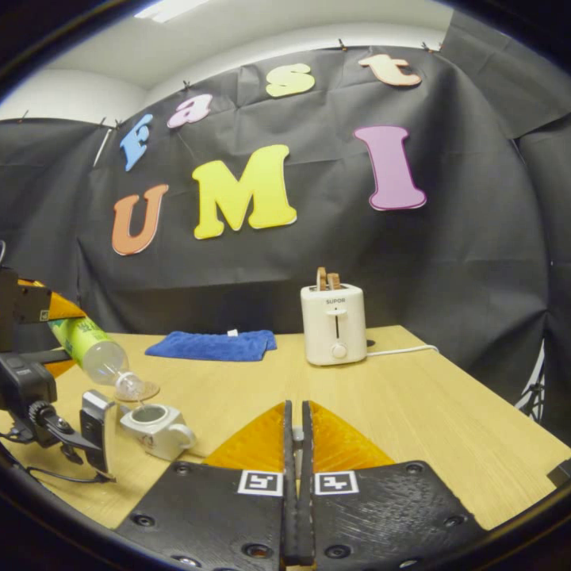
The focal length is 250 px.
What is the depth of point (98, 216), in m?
0.872
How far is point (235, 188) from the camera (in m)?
0.739
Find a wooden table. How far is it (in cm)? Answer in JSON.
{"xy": [464, 428], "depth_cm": 19.8}
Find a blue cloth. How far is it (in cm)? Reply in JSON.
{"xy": [212, 345], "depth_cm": 62.2}
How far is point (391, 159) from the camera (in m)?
0.572
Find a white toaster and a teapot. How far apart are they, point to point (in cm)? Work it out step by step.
White toaster: at (334, 323), depth ≈ 46.6 cm
Teapot: at (156, 424), depth ≈ 18.4 cm
Difference in the image plane ≈ 21.8 cm
Depth difference = 46.6 − 18.4 = 28.2 cm
Total distance = √(difference in the image plane² + depth difference²) = √(21.8² + 28.2²) = 35.6 cm
